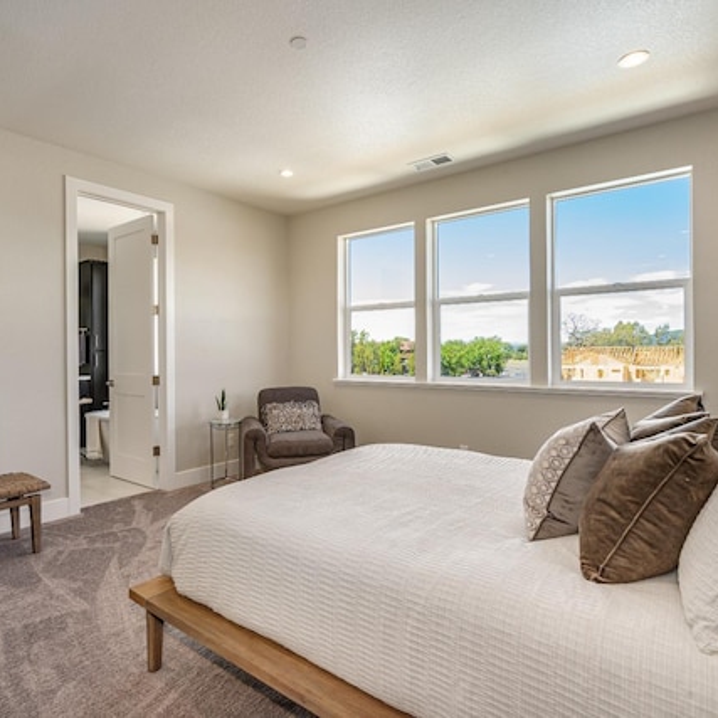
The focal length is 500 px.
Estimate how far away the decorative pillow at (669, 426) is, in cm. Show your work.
Edge pixels: (630, 432), (709, 413)
Real size ≈ 26.4 cm
Size in the image = √((709 − 630)² + (432 − 413)²) = 81 px
Depth = focal length × real size ÷ size in the image = 500 × 26.4 ÷ 81 = 163.0 cm
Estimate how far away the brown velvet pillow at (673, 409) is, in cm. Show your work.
Edge pixels: (634, 425), (705, 410)
Real size ≈ 26.2 cm
Size in the image = √((705 − 634)² + (425 − 410)²) = 73 px
Depth = focal length × real size ÷ size in the image = 500 × 26.2 ÷ 73 = 179.5 cm
